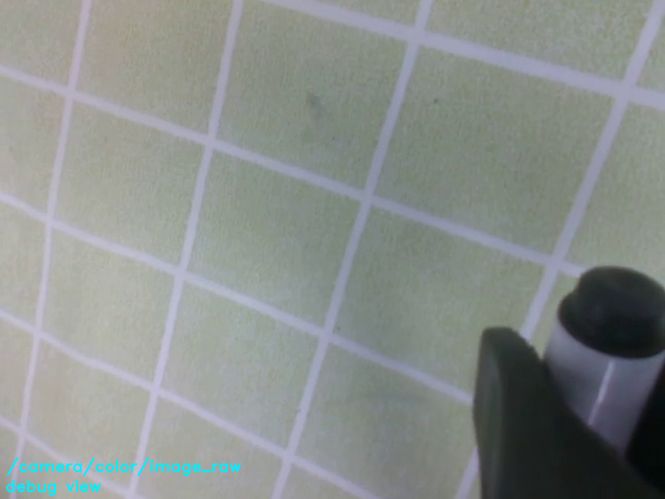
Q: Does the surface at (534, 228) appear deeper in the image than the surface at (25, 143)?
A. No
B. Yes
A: A
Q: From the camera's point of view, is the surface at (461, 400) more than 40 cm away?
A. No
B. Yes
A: A
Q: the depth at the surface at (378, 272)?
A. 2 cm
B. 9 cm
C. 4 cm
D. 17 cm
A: D
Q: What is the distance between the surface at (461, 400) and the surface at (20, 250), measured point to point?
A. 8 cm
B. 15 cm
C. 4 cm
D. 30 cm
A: B
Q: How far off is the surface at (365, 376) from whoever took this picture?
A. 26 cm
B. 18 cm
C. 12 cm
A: B
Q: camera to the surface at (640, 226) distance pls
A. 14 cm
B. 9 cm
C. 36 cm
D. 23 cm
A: A
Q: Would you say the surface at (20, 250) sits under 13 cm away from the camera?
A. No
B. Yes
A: A
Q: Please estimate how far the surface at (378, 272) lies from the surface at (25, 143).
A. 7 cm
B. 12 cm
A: B
